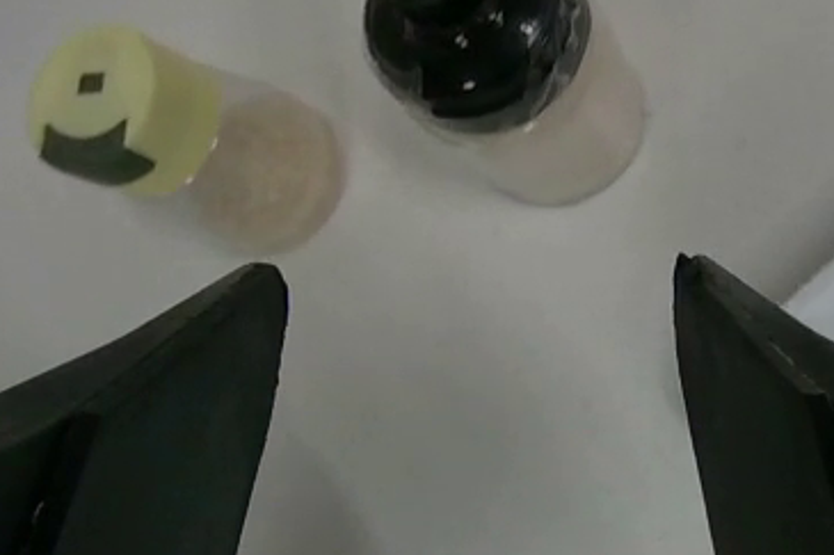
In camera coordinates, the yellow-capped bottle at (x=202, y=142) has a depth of 0.281 m.
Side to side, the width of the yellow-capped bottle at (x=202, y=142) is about 0.047 m.
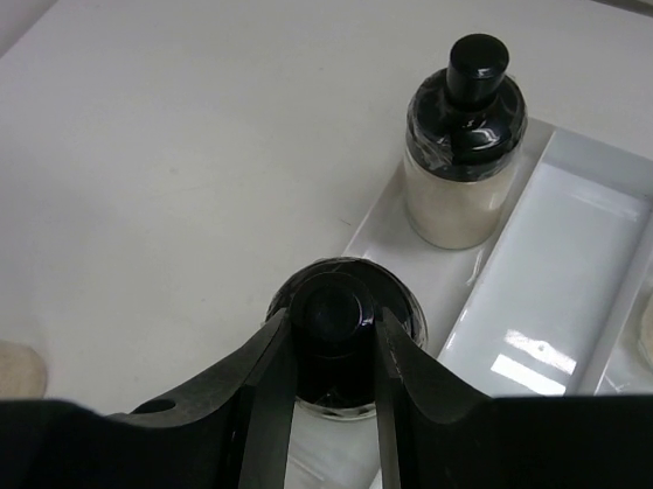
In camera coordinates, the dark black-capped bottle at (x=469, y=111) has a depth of 0.212 m.
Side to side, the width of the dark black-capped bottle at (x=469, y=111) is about 0.054 m.
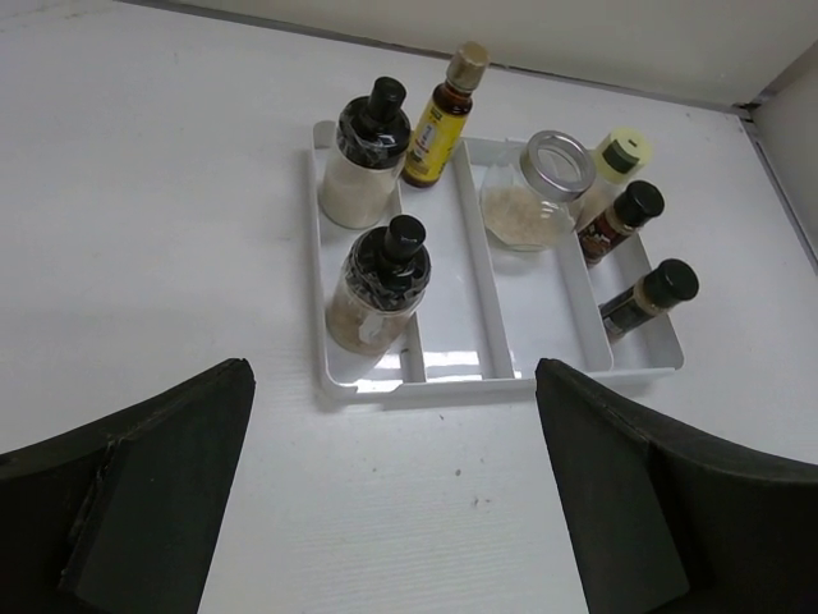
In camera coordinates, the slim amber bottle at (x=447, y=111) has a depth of 0.432 m.
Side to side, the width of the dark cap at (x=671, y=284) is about 0.044 m.
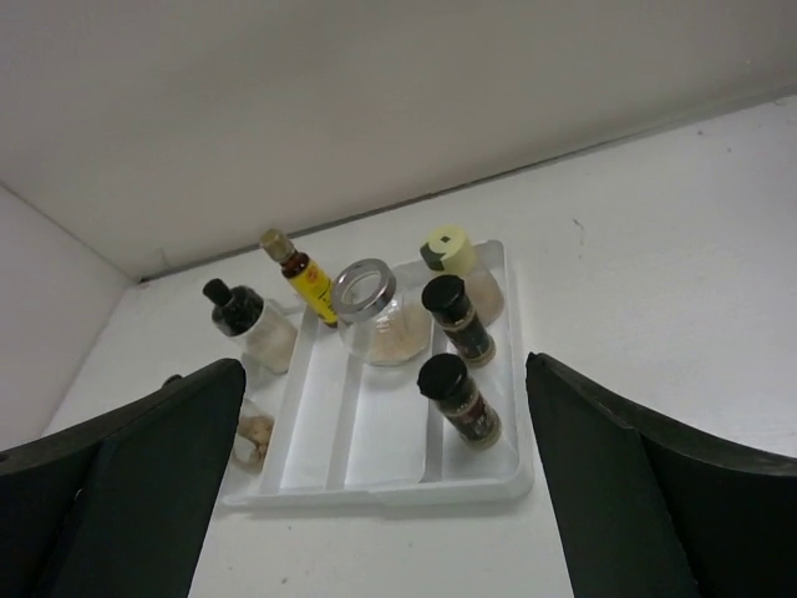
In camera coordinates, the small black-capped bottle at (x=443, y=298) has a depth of 0.429 m.
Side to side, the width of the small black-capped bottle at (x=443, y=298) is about 0.034 m.
